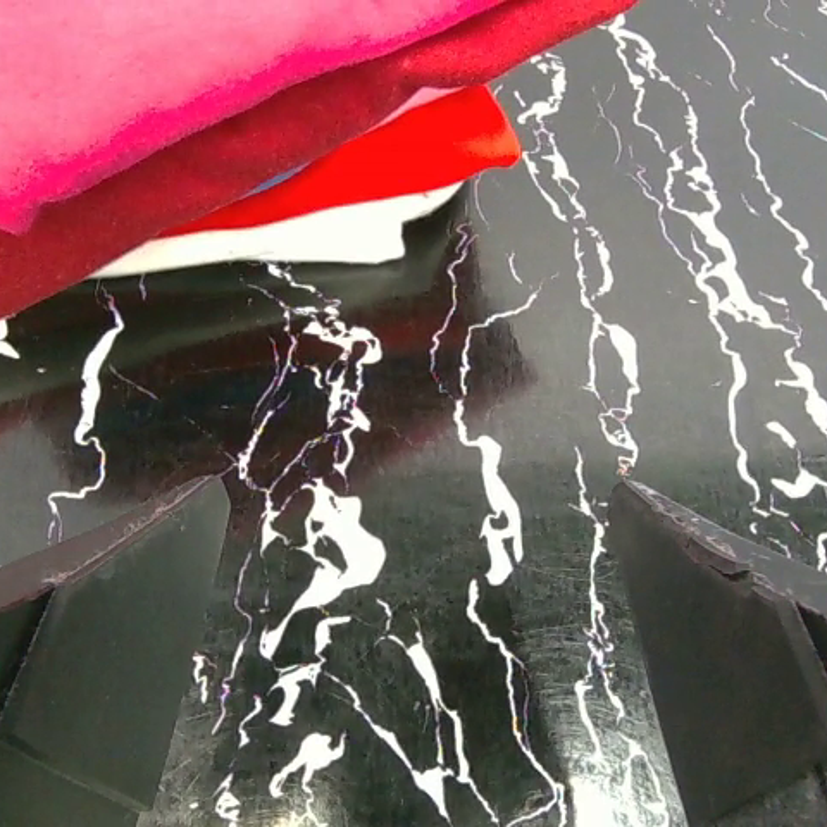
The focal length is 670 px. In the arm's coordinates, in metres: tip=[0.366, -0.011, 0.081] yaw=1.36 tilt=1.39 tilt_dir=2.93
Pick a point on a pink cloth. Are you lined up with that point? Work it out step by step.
Pink cloth: pixel (18, 102)
Going straight down, the gripper lands at: (413, 595)
Offset right in the picture ≈ -0.081 m
Offset up in the picture ≈ 0.060 m
Picture right, in the arm's axes = (cos(yaw), sin(yaw)) = (cos(1.36), sin(1.36)) = (0.209, 0.978)
Picture up, in the arm's axes = (-sin(yaw), cos(yaw)) = (-0.978, 0.209)
Move = offset right × picture right + offset up × picture up = -0.081 × (0.209, 0.978) + 0.060 × (-0.978, 0.209) = (-0.076, -0.067) m
New position = tip + move = (0.366, -0.011) + (-0.076, -0.067) = (0.290, -0.078) m
Length of the move = √((-0.076)² + (-0.067)²) = 0.101 m
Lined up (within 0.02 m)? 0.101 ≥ 0.02, so no
